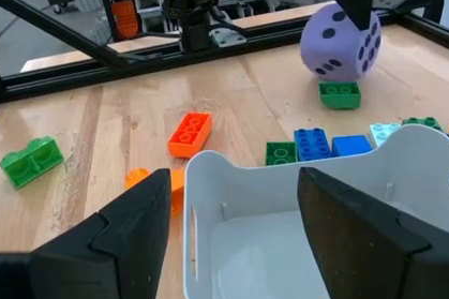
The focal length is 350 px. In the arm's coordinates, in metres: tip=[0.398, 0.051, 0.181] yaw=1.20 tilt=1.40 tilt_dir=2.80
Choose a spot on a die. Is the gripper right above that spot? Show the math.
Die: pixel (340, 39)
Spot straight below the gripper: below the picture
Error right in the picture ≈ 0.150 m
Error up in the picture ≈ 0.335 m
Picture right, in the arm's axes = (cos(yaw), sin(yaw)) = (cos(1.20), sin(1.20)) = (0.362, 0.932)
Picture up, in the arm's axes = (-sin(yaw), cos(yaw)) = (-0.932, 0.362)
Move = error right × picture right + error up × picture up = 0.150 × (0.362, 0.932) + 0.335 × (-0.932, 0.362) = (-0.258, 0.261) m
Target = tip + move = (0.398, 0.051) + (-0.258, 0.261) = (0.140, 0.312) m
Distance to move = √((-0.258)² + 0.261²) = 0.367 m
Lined up (within 0.02 m)? 0.367 ≥ 0.02, so no
